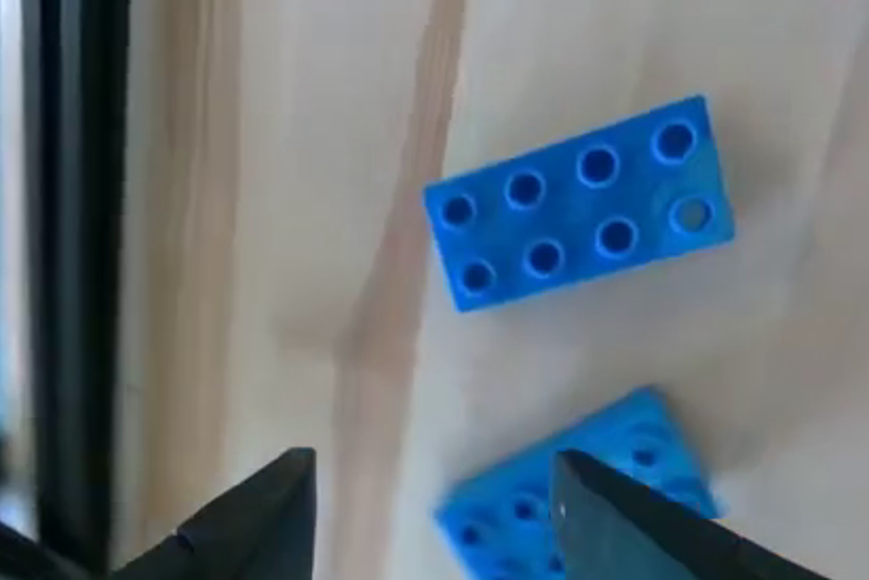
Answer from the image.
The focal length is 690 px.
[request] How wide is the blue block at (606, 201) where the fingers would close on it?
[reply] 3.1 cm
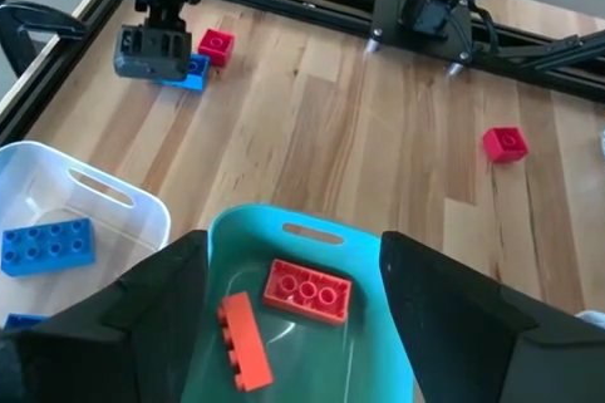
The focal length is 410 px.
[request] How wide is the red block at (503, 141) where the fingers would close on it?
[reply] 3.9 cm
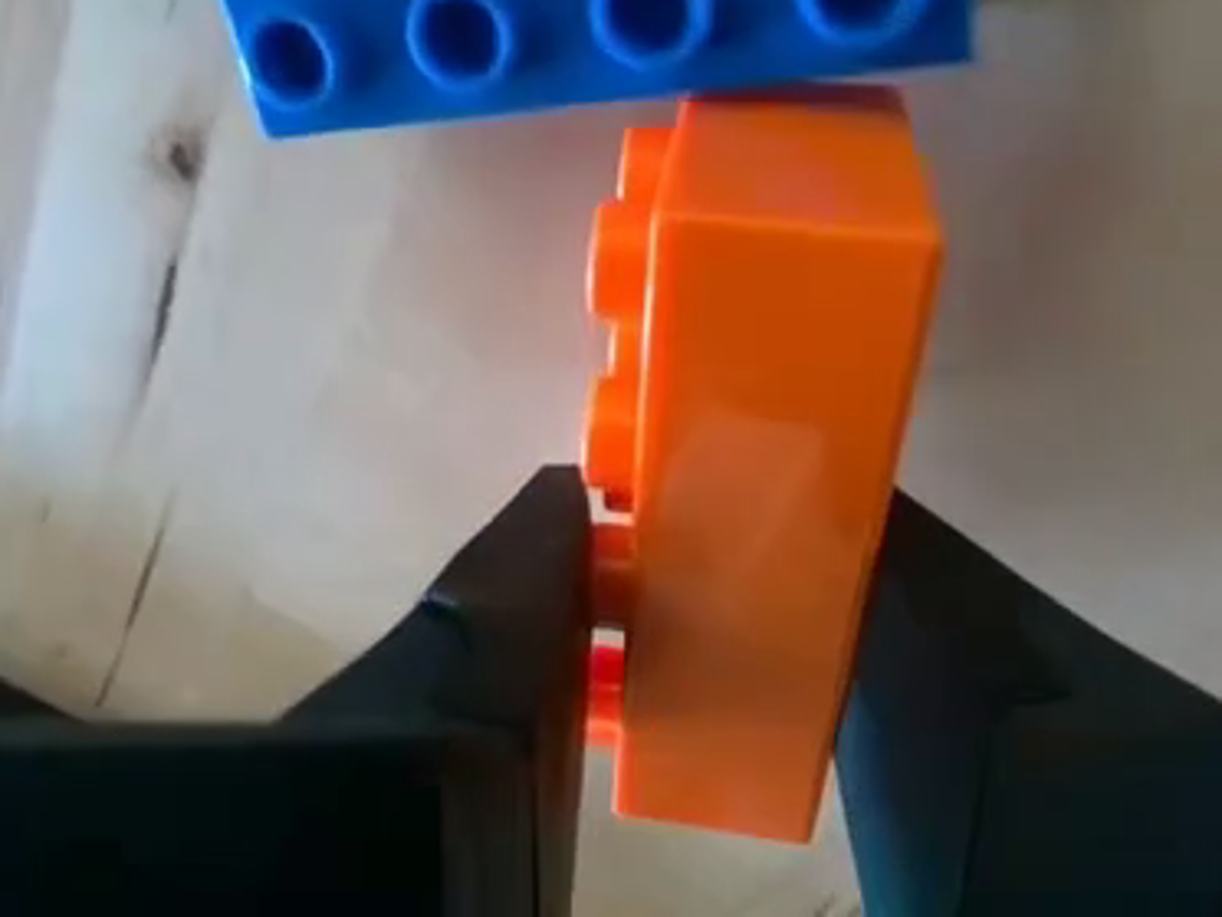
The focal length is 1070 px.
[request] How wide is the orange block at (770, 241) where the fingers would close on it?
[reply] 2.4 cm
